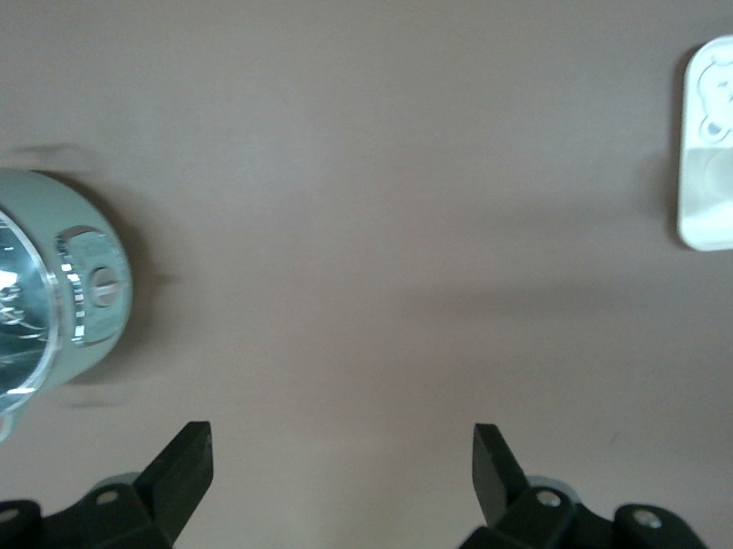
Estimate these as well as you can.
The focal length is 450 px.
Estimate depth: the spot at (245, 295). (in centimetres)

Maybe 53.5cm.

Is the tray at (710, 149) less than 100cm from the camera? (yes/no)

Yes.

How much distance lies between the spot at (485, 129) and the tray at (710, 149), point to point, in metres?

I get 0.247m.

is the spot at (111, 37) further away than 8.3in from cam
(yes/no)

Yes.

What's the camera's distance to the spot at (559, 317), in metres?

Depth: 0.529m.

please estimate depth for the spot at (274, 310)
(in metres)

Its depth is about 0.537m.

